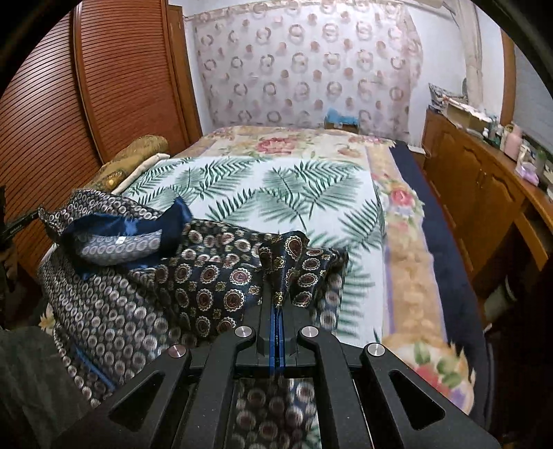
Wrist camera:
Could you tell me how far apart the leaf-print sheet at x=276, y=193 and the floral blanket at x=401, y=221 really are? Report lengths in feet. No need to be exact. Just the number.
2
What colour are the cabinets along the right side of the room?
The cabinets on the right are brown.
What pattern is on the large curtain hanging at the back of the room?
The curtain has rows of circle or ring shapes on a pale background.
Which is closer to where the photo was taken from, the leaf-print sheet at x=276, y=193 or the floral blanket at x=401, y=221?
leaf-print sheet
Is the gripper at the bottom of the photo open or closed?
It looks closed.
